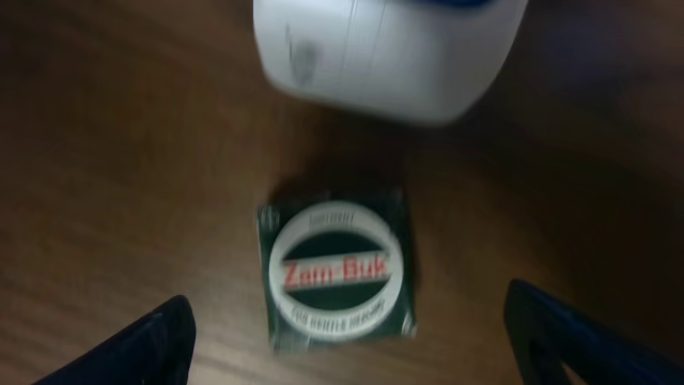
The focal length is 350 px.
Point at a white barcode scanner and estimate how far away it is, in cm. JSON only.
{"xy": [398, 59], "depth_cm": 12.0}
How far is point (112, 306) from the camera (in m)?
0.169
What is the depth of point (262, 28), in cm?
12.1
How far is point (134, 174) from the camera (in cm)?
17.1
